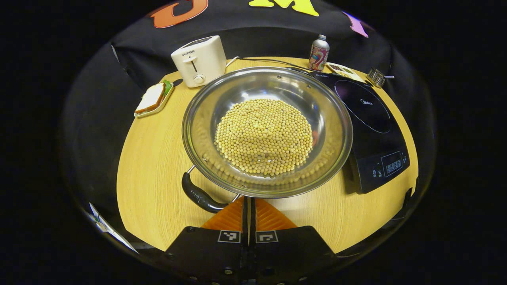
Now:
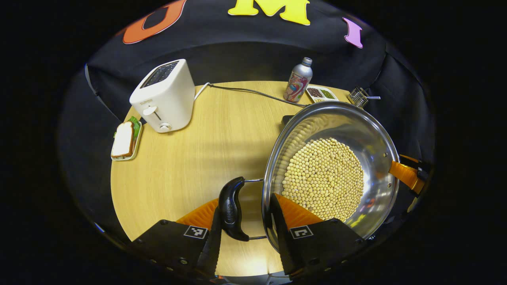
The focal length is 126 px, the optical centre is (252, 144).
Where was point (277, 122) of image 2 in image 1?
hidden
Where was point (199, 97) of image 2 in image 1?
[229, 66]
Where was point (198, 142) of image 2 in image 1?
hidden
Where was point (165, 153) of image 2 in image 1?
hidden
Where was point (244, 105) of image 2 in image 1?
hidden
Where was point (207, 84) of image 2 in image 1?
[237, 57]
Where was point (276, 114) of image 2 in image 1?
hidden
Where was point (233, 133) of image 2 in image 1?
hidden
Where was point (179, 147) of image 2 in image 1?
hidden
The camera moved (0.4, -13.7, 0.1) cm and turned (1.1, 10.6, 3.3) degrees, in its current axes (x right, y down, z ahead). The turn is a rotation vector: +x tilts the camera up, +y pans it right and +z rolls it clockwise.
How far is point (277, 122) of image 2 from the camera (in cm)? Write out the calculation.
Match in image 1: hidden, so can't triangulate
Depth ≈ 32.7 cm
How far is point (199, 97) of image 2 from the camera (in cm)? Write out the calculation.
Match in image 1: (229, 66)
Lens distortion: too large to triangulate
Depth ≈ 35.7 cm
